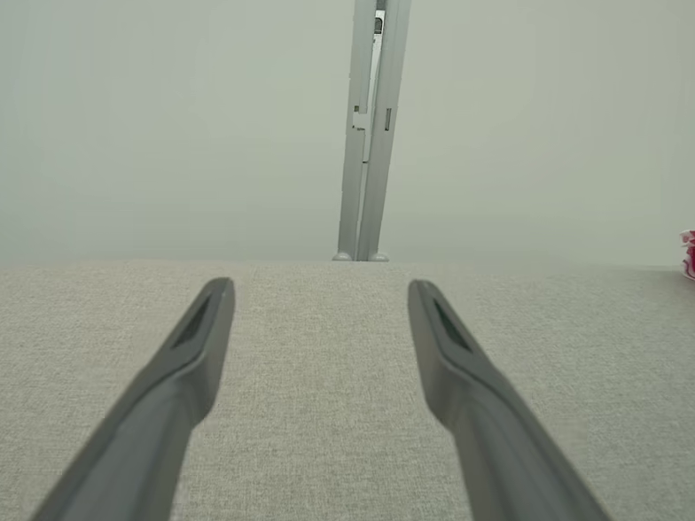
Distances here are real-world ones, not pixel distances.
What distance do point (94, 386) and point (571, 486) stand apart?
301mm

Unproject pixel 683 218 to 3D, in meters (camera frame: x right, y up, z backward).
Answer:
(0.657, 0.083, -0.897)

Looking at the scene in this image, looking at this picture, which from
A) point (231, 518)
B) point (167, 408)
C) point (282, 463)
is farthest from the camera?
point (282, 463)

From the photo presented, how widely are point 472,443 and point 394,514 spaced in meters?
0.175

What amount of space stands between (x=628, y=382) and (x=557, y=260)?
2.003 feet

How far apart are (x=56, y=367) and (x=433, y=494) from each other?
10.57 inches

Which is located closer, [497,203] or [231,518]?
[231,518]

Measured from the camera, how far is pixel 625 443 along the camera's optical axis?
28.0 centimetres

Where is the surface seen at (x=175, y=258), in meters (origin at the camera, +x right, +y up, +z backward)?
(-0.322, 0.005, -0.787)

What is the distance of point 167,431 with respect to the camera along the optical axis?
0.218 feet

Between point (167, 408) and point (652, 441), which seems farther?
point (652, 441)

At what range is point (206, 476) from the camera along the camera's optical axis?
22.9 cm

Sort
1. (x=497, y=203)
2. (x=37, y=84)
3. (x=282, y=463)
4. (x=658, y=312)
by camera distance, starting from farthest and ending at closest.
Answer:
1. (x=497, y=203)
2. (x=37, y=84)
3. (x=658, y=312)
4. (x=282, y=463)

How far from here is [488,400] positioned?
0.261ft

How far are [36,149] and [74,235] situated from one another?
15.9cm

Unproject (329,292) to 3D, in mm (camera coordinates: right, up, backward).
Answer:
(-17, -31, -419)

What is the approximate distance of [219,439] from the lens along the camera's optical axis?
0.821ft

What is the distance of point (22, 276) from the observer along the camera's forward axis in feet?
1.357

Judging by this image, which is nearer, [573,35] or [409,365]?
[409,365]

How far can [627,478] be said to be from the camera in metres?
0.258

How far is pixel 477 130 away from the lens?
0.761m

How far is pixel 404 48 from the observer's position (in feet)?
2.251
